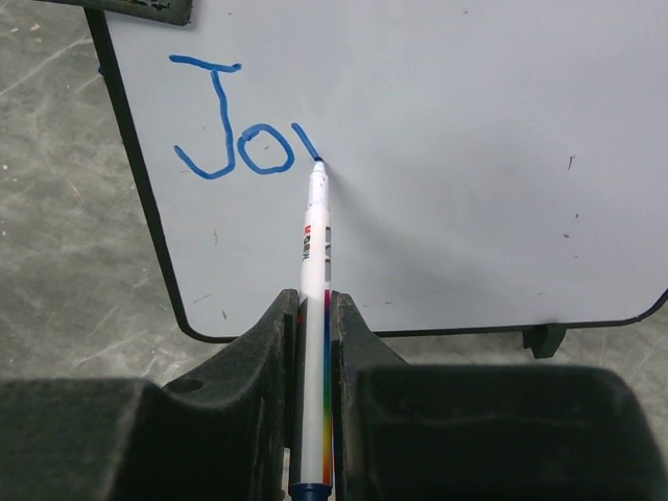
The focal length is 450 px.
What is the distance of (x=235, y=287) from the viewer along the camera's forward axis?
24.3 cm

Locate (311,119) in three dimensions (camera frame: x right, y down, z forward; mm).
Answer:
(-9, -52, 180)

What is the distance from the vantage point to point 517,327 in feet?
0.972

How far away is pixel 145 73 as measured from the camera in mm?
162

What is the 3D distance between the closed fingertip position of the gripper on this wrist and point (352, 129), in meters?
0.077

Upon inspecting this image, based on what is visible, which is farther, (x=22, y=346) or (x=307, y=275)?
(x=22, y=346)

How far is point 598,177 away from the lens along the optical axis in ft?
0.701

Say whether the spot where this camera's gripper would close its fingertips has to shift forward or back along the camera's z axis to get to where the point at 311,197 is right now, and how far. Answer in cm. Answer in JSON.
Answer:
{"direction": "forward", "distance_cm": 2.4}

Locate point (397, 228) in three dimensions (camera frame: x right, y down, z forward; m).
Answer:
(0.031, -0.011, 0.224)

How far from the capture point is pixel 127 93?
0.167 metres

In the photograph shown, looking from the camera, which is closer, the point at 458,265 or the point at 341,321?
the point at 341,321

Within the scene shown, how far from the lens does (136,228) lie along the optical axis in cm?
30.1

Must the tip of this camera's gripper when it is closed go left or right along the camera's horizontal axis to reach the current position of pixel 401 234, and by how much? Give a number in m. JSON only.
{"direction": "right", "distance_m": 0.039}

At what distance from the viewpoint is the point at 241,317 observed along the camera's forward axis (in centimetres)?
26.2

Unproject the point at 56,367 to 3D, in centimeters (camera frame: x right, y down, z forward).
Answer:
(-17.4, 7.4, 28.3)

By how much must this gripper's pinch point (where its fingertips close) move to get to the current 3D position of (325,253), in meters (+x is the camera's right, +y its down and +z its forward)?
(0.002, -0.017, 0.003)

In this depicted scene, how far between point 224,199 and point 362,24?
0.094 m

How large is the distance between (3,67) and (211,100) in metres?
0.236

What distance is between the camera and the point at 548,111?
0.613 ft

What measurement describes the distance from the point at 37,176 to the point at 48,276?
0.221ft

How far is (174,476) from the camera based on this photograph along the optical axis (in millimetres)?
34

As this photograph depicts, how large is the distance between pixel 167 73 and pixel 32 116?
0.204m

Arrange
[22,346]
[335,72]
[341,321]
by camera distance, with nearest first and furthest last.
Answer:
[341,321]
[335,72]
[22,346]

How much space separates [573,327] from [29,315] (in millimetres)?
351

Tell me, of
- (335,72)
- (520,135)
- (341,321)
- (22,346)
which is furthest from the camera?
(22,346)

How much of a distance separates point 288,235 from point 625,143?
0.160 meters
